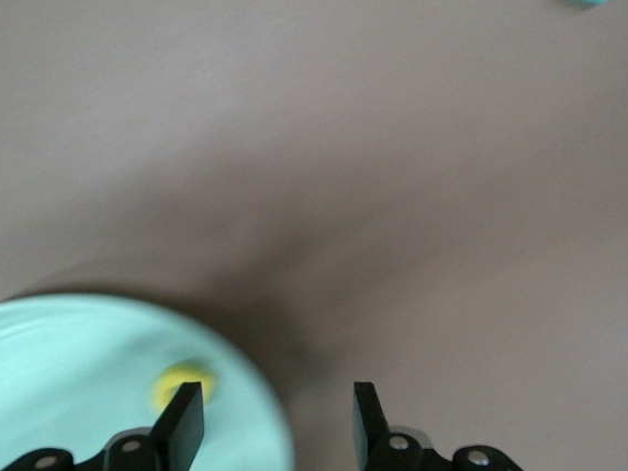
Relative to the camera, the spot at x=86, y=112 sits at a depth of 0.18 m.
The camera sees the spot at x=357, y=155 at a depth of 0.22 m.
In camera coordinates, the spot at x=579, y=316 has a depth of 0.27 m.
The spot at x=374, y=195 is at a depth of 0.22 m.
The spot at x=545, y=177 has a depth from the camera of 0.24 m.
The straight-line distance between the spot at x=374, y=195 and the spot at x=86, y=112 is 0.14 m.
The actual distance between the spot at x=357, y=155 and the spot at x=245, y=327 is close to 0.11 m.
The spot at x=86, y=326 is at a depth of 0.20 m.
